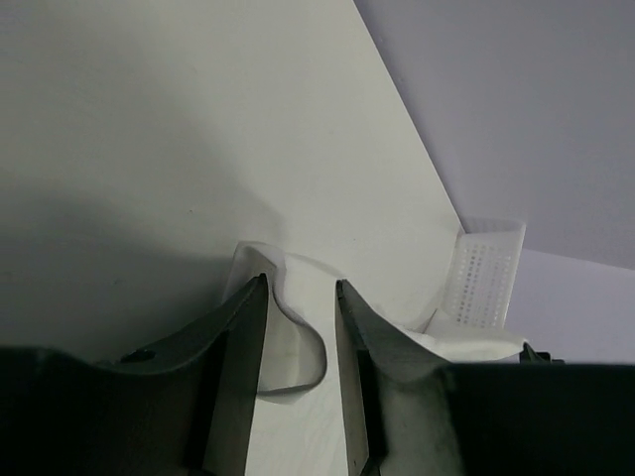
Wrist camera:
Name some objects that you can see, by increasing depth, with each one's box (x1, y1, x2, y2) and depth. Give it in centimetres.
1. white cloth: [224, 242, 525, 395], 20.3 cm
2. white plastic basket: [441, 218, 526, 329], 67.7 cm

